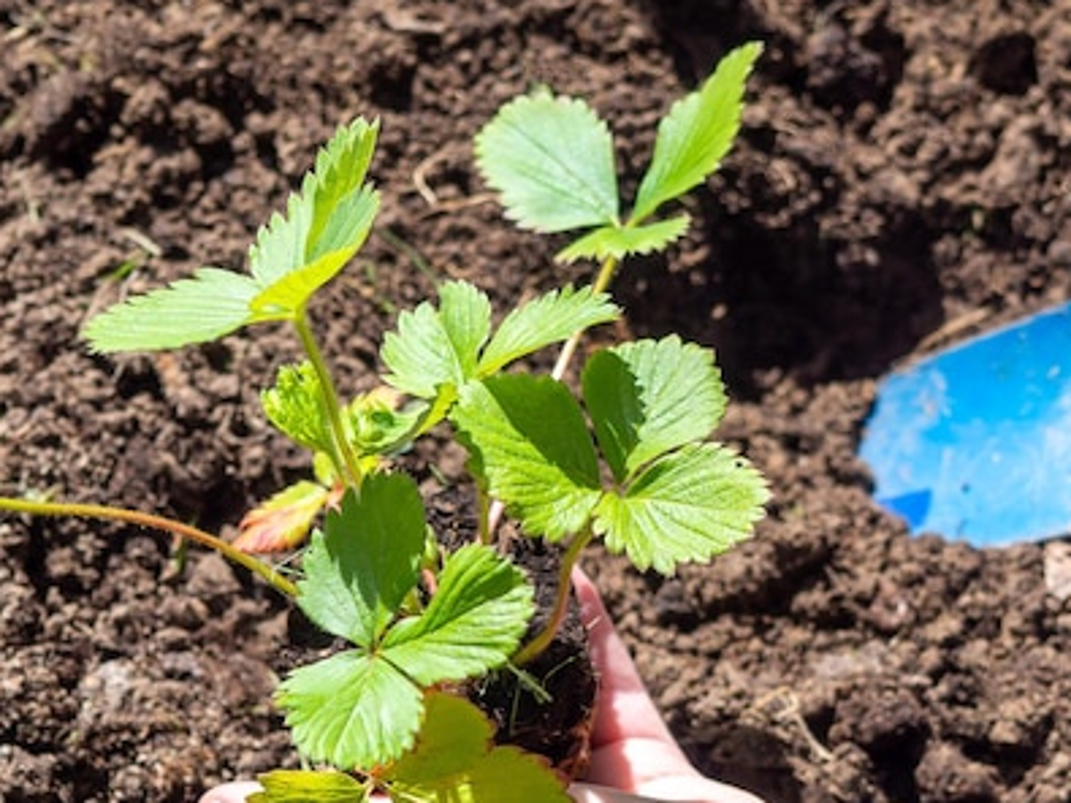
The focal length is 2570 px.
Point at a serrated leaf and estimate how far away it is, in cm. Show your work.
Location: (315, 226)
Opposite edges: (264, 318), (372, 123)
Apparent size = sqrt((372 - 264)**2 + (318 - 123)**2) = 223 px
True size ~ 5.9 cm
Depth = focal length * true size / apparent size = 2570 * 5.9 / 223 = 68.0 cm
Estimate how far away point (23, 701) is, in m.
0.817
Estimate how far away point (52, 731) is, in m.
0.819
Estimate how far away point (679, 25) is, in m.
0.978
